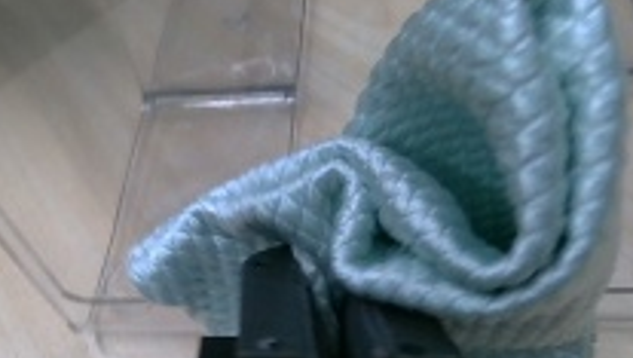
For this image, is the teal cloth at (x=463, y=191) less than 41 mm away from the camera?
No.
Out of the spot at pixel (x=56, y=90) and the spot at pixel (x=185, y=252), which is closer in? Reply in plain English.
Between the spot at pixel (x=56, y=90) and the spot at pixel (x=185, y=252), the lens is nearest to the spot at pixel (x=185, y=252).
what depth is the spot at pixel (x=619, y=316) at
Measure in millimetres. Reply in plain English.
From the viewpoint of this photo, the spot at pixel (x=619, y=316) is 146 mm away.
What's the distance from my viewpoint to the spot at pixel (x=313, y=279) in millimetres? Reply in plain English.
The estimated depth of the spot at pixel (x=313, y=279) from the camera is 94 mm.
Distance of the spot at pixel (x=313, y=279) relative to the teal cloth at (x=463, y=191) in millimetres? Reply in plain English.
The vector from the teal cloth at (x=463, y=191) to the spot at pixel (x=313, y=279) has a length of 24 mm.
